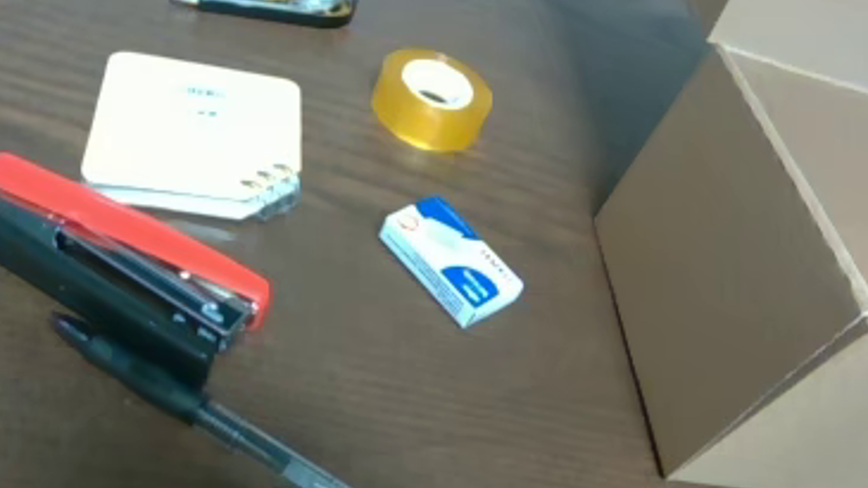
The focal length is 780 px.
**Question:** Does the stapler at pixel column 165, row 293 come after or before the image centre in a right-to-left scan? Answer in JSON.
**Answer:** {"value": "after"}

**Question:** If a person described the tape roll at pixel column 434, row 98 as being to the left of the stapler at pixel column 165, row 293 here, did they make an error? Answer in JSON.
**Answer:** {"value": "yes"}

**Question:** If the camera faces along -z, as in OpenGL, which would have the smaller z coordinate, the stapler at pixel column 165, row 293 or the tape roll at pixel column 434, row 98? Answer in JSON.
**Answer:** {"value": "the tape roll"}

